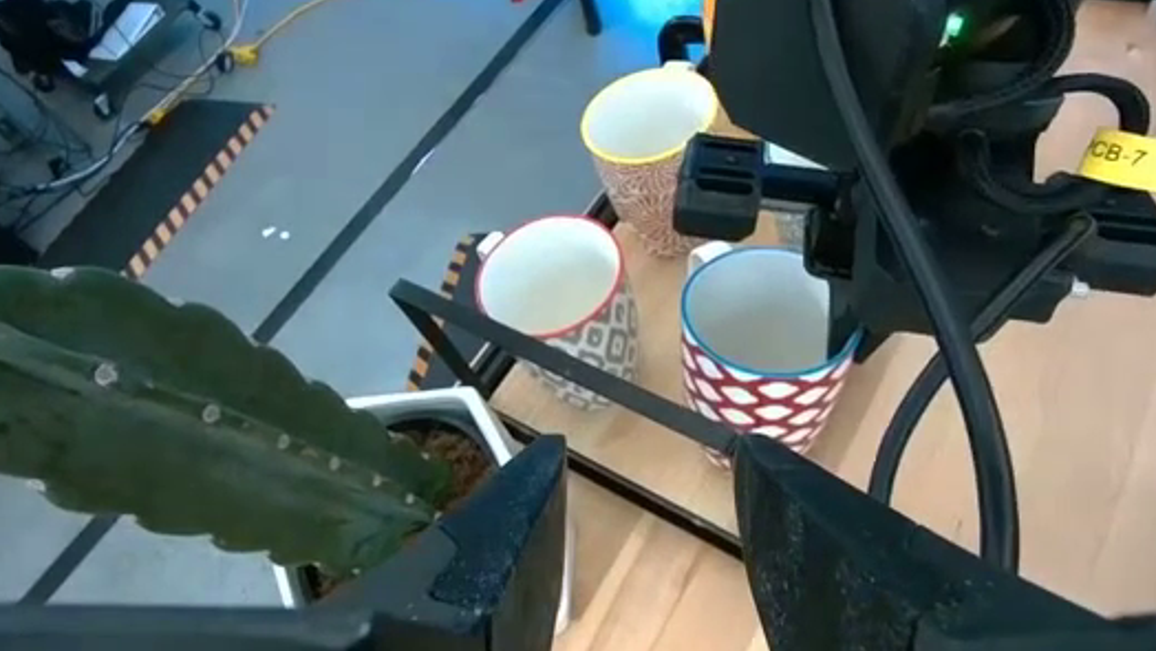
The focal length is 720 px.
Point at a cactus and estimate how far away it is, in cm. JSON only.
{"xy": [102, 391], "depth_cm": 19.0}
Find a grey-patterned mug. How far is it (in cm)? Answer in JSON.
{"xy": [554, 283], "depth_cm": 41.8}
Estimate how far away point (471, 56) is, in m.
2.46
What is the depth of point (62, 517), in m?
1.75
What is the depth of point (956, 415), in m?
0.45
